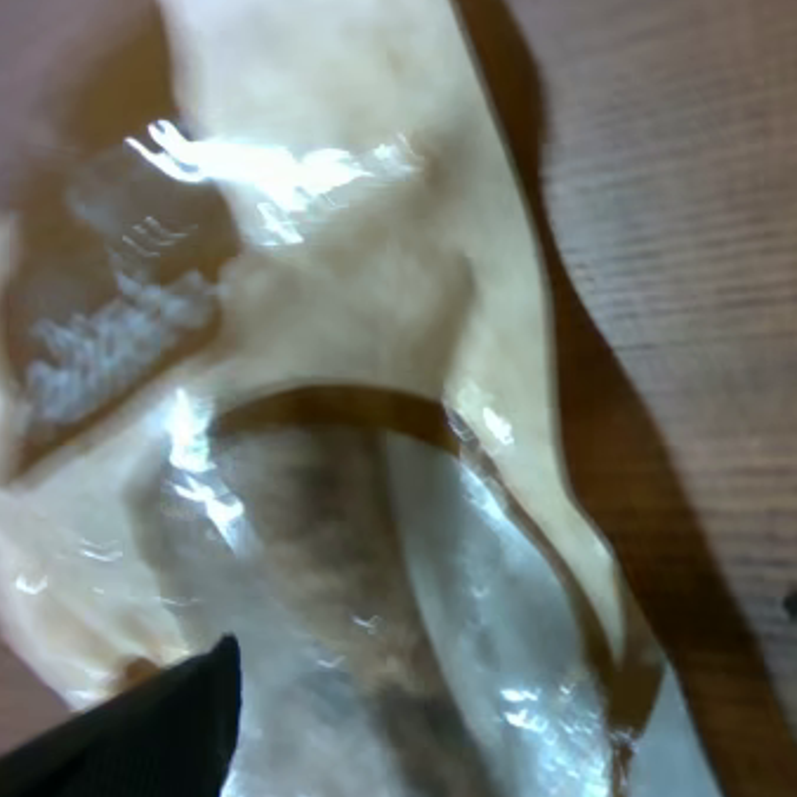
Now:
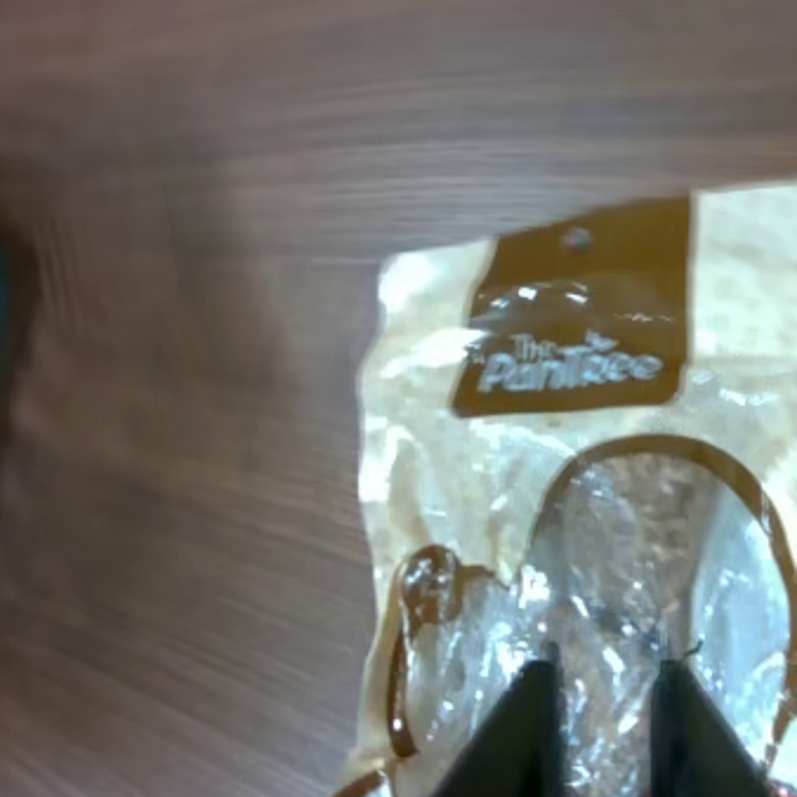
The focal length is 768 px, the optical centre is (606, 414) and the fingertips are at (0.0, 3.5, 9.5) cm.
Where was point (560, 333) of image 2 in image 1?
[87, 294]
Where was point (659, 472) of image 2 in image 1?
[255, 470]
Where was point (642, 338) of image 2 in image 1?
[175, 247]
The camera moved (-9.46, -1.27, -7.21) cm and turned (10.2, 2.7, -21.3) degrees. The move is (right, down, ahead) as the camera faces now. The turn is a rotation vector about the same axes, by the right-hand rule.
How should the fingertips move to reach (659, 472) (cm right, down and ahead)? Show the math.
In image 1: (255, 470)
Lens distortion: small
Corrected for the turn = (255, 470) rotated by (-10.2, -2.7, 21.3) degrees = (184, 465)
Disparity in x = 184 − 659 = -475 px
Pixels from centre = 184 − 606 = -422 px
Depth = (focal length × move right − pixels from centre × move ahead) ÷ disparity = (768 × (-9.46) − (-422) × (-7.21)) ÷ (-475) = (-7265.28 − 3042.62) ÷ (-475) = -10307.9 ÷ (-475) = 21.7 cm
Right of the camera = (x − centre x) × depth ÷ focal length = (659 − 606) × 21.7 ÷ 768 = 1.5 cm
Down from the camera = (y − centre y) × depth ÷ focal length = (472 − 414) × 21.7 ÷ 768 = 1.6 cm
Offset = (right, down, depth) − fingertips = (1.5, 1.6, 21.7) − (0.0, 3.5, 9.5) = (1.5, -1.9, 12.2) cm
Would the fingertips close on that exact spot? no
